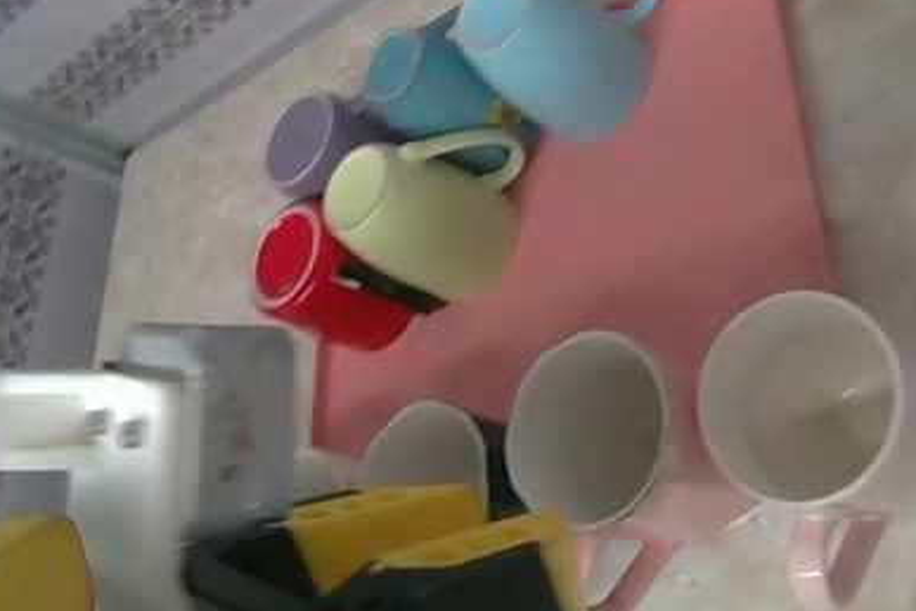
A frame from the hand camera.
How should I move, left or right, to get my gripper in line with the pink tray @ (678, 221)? Right
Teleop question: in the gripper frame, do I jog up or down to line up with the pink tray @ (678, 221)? Down
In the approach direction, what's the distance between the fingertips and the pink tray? Around 0.406 metres
